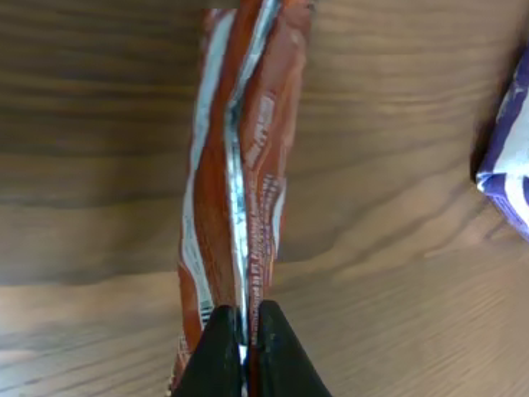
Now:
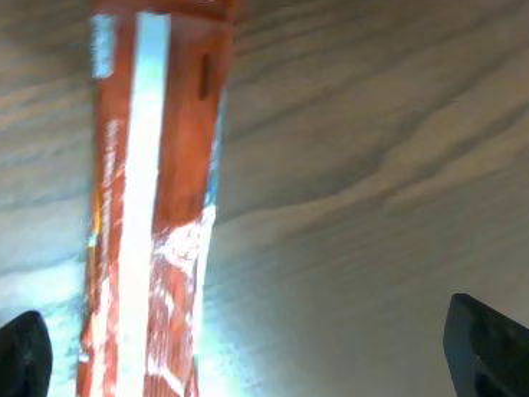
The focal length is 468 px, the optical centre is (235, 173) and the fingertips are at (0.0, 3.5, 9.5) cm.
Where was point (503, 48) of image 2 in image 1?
[417, 171]
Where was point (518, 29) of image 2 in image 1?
[426, 160]
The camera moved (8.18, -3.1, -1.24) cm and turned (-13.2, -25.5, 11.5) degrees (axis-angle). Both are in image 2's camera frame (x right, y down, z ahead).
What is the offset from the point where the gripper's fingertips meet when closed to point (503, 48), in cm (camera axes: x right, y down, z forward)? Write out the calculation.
Match in image 1: (417, 171)
Lens distortion: small
Without the rotation = (417, 171) rotated by (13.2, 25.5, -11.5) degrees = (730, -41)
Shift in x = 730 - 503 = 227 px
Pixels from centre = 730 - 235 = 495 px
Depth = (focal length * move right - pixels from centre * move ahead) / shift = (468 * 8.18 - 495 * (-1.24)) / 227 = (3828.24 - (-613.8)) / 227 = 4442.04 / 227 = 19.6 cm
Right of the camera = (x - centre x) * depth / focal length = (503 - 235) * 19.6 / 468 = 11.2 cm
Down from the camera = (y - centre y) * depth / focal length = (48 - 173) * 19.6 / 468 = -5.2 cm
From the fingertips = (right, down, depth) - fingertips = (11.2, -5.2, 19.6) - (0.0, 3.5, 9.5) = (11.2, -8.7, 10.1) cm
Between the fingers? no
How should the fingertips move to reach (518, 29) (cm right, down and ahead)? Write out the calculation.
Match in image 1: (426, 160)
Lens distortion: small
Without the rotation = (426, 160) rotated by (13.2, 25.5, -11.5) degrees = (747, -62)
Shift in x = 747 - 518 = 229 px
Pixels from centre = 747 - 235 = 512 px
Depth = (focal length * move right - pixels from centre * move ahead) / shift = (468 * 8.18 - 512 * (-1.24)) / 229 = (3828.24 - (-634.88)) / 229 = 4463.12 / 229 = 19.5 cm
Right of the camera = (x - centre x) * depth / focal length = (518 - 235) * 19.5 / 468 = 11.8 cm
Down from the camera = (y - centre y) * depth / focal length = (29 - 173) * 19.5 / 468 = -6.0 cm
From the fingertips = (right, down, depth) - fingertips = (11.8, -6.0, 19.5) - (0.0, 3.5, 9.5) = (11.8, -9.5, 10.0) cm
Between the fingers? no
